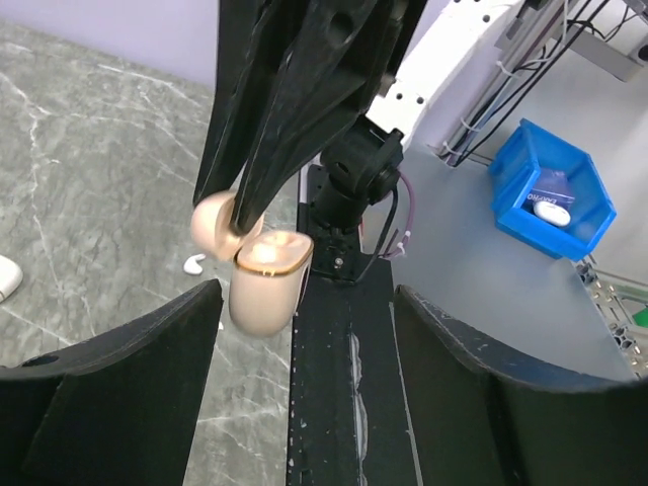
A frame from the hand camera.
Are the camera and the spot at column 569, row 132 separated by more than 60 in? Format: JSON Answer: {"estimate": false}
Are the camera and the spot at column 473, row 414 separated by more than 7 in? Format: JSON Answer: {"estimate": false}
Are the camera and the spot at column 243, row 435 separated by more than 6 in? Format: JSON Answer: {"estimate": true}
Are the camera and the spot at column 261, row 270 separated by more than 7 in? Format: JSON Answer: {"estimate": false}
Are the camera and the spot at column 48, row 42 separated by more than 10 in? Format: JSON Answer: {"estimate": true}
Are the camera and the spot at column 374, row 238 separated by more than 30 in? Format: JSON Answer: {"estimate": false}
